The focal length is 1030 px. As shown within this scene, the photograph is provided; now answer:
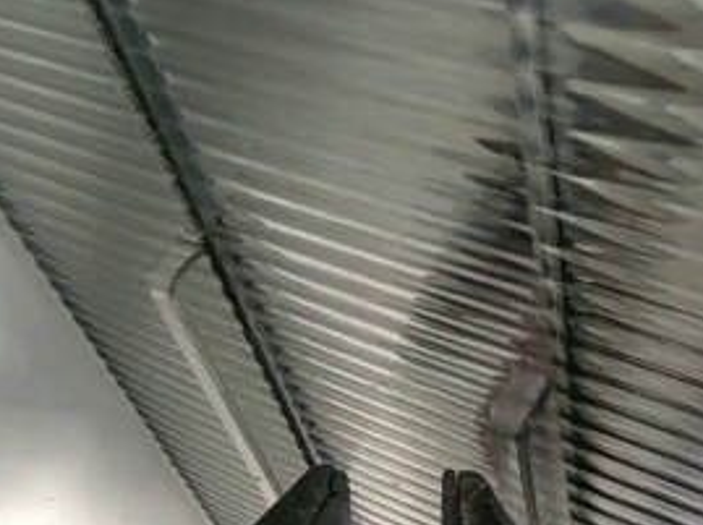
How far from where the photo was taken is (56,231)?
0.17 m

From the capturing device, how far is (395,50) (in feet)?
0.30

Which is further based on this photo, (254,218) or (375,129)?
(254,218)

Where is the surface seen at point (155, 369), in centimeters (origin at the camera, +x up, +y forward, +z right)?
(-2.0, 19.5, -3.6)

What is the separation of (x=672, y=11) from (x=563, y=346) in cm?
4.5

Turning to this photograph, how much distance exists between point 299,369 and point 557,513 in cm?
4.5

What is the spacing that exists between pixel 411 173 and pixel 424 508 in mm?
79

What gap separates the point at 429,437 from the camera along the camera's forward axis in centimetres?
14.6

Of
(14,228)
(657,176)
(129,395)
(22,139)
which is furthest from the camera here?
(129,395)

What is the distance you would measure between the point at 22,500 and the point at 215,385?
0.191 feet

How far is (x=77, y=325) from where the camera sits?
0.20 m

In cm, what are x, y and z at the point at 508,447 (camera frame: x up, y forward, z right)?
(-2.3, 12.6, 2.0)

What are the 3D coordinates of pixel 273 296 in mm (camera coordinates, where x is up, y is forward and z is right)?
(-5, 143, -11)

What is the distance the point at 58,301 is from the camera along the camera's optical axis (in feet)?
0.65

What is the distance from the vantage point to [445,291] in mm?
116

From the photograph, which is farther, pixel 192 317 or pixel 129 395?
pixel 129 395

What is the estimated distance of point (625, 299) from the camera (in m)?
0.10

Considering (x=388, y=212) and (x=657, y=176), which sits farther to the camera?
(x=388, y=212)

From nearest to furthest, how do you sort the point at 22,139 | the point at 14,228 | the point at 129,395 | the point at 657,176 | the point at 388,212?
the point at 657,176, the point at 388,212, the point at 22,139, the point at 14,228, the point at 129,395

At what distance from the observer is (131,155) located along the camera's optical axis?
0.449ft

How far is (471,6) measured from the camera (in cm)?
8.4

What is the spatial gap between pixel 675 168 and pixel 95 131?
0.08m

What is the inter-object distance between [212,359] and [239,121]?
0.06 m
